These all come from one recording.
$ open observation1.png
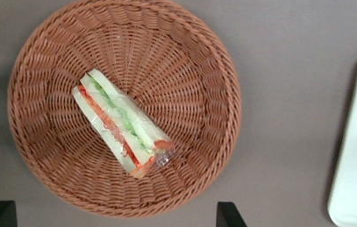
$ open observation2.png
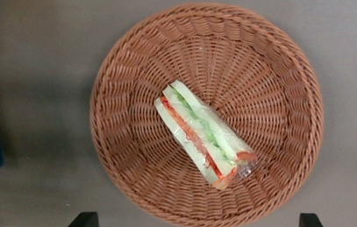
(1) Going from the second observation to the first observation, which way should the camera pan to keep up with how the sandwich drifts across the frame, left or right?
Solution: left
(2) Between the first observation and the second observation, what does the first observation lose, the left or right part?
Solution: left
